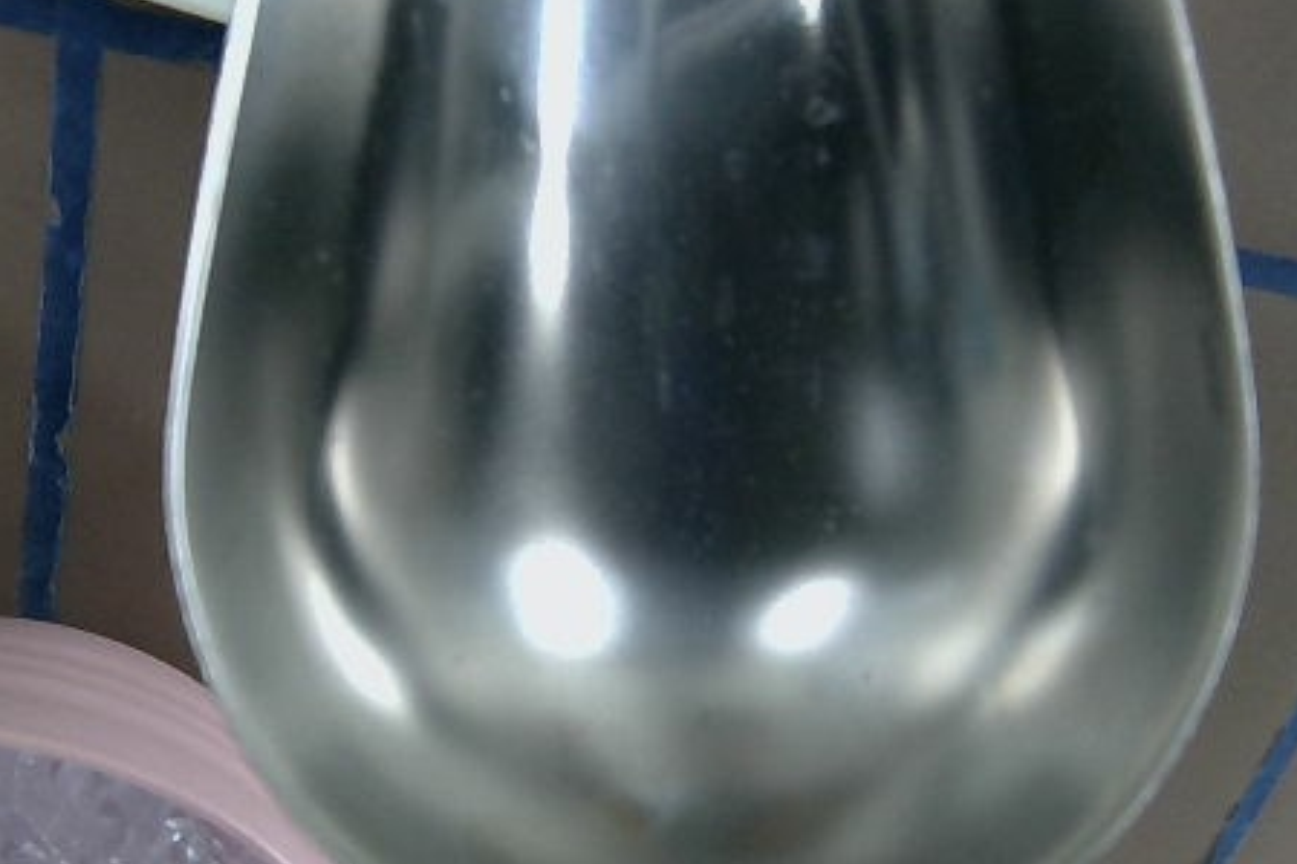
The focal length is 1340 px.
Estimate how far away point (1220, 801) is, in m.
0.456
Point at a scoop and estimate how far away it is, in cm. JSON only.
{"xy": [714, 452], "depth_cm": 14.0}
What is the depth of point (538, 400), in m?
0.142
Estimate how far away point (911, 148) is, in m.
0.150
